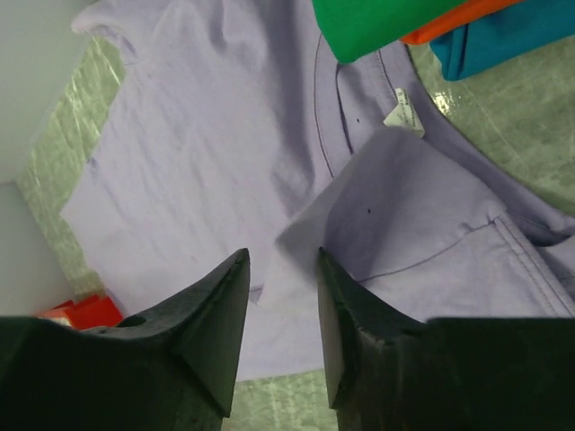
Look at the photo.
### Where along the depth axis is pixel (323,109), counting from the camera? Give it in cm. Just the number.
24.3

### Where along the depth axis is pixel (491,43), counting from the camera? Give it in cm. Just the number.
16.1

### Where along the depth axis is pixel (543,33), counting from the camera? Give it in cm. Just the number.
14.9

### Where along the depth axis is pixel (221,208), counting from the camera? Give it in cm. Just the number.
35.0

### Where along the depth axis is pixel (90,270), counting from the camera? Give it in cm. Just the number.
65.3

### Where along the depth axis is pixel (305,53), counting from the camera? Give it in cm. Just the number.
23.7

